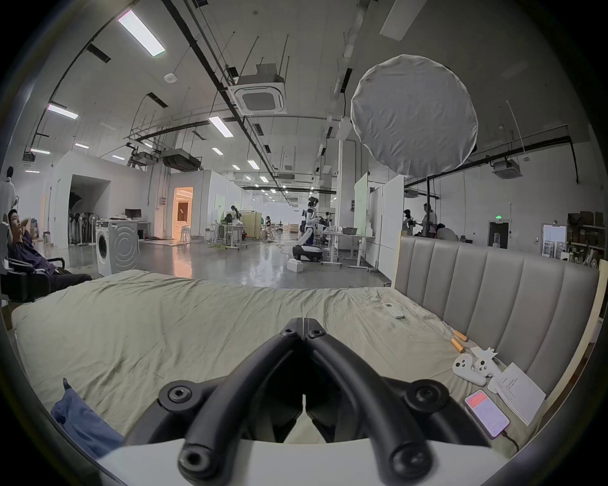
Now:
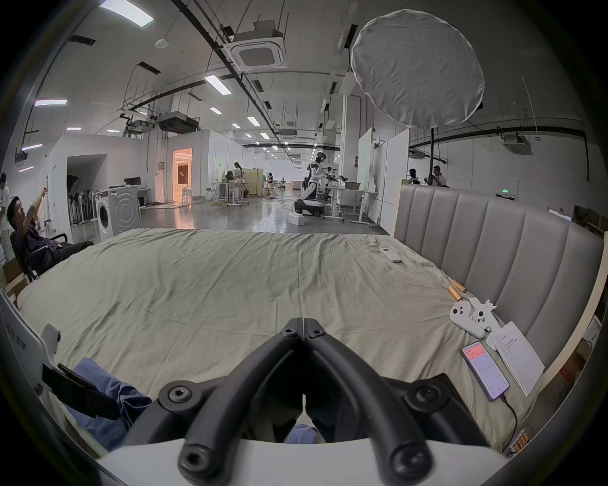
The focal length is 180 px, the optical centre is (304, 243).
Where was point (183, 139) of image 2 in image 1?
[185, 177]
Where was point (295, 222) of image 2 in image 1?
[294, 268]
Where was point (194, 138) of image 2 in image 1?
[196, 177]
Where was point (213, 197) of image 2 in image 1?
[212, 238]
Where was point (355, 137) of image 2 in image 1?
[351, 181]
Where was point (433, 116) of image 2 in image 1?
[429, 165]
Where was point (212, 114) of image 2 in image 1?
[214, 154]
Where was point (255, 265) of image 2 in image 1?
[261, 328]
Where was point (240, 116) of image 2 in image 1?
[240, 159]
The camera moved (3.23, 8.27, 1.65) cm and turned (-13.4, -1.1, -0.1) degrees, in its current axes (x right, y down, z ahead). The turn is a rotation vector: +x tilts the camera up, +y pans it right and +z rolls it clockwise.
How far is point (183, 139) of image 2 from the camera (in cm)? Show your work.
Match in image 1: (185, 177)
Lens distortion: too large to triangulate
Depth by eye ≈ 548.4 cm
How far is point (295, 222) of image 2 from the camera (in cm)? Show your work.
Match in image 1: (294, 268)
Lens distortion: small
Without the rotation = (294, 268) rotated by (13.4, 1.1, 0.1) degrees = (298, 226)
Parallax in y = 226 - 222 = 4 px, too small to triangulate
Depth by eye ≈ 325.4 cm
